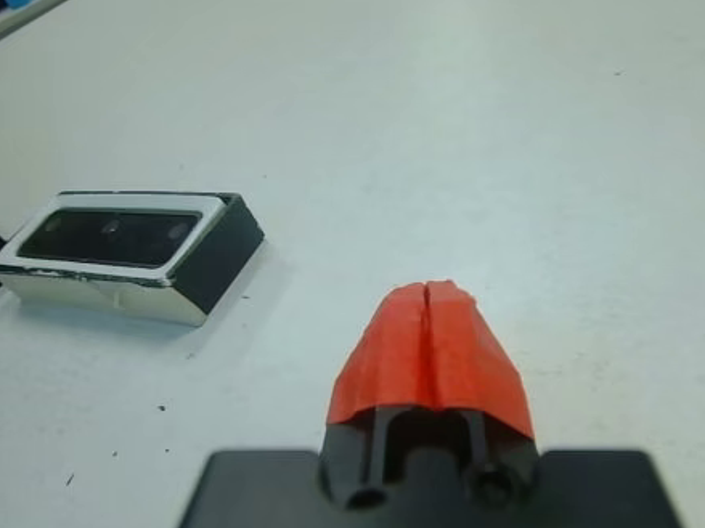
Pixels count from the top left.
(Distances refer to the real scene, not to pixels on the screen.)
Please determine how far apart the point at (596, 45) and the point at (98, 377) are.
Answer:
26.9 centimeters.
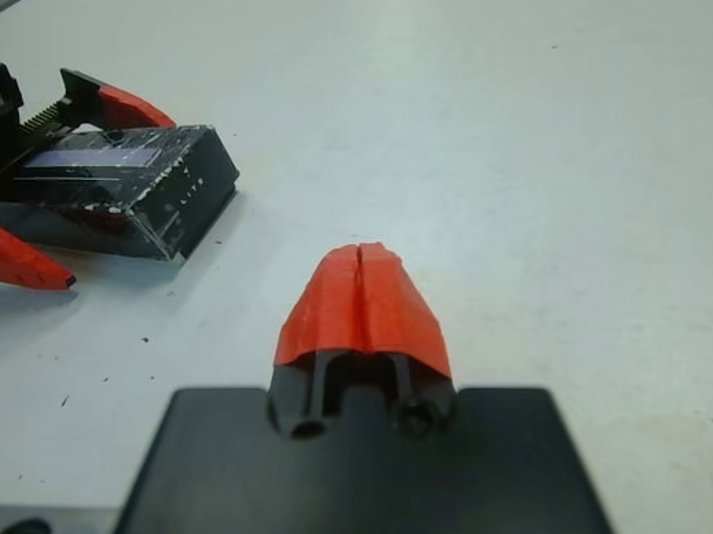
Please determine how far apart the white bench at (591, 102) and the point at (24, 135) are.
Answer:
26.0 centimeters.
